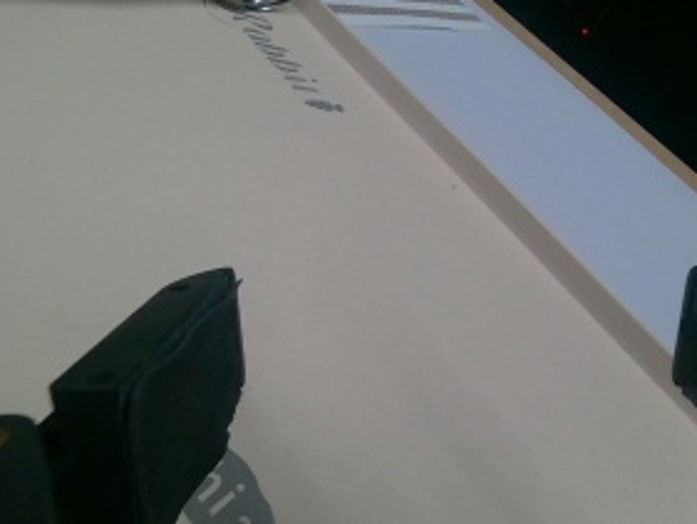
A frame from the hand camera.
The camera is separated from the spot at pixel 88,373 by 0.07 m.
Looking through the camera, the spot at pixel 403,321 is about 0.20 m away.
The difference in camera distance, the spot at pixel 355,83 minus the spot at pixel 301,497, is 0.15 m.
The actual distance between the spot at pixel 403,321 and the spot at pixel 333,234 is close to 0.04 m.
In the depth comparison of the spot at pixel 43,142 and the spot at pixel 145,53, the closer one is the spot at pixel 43,142.
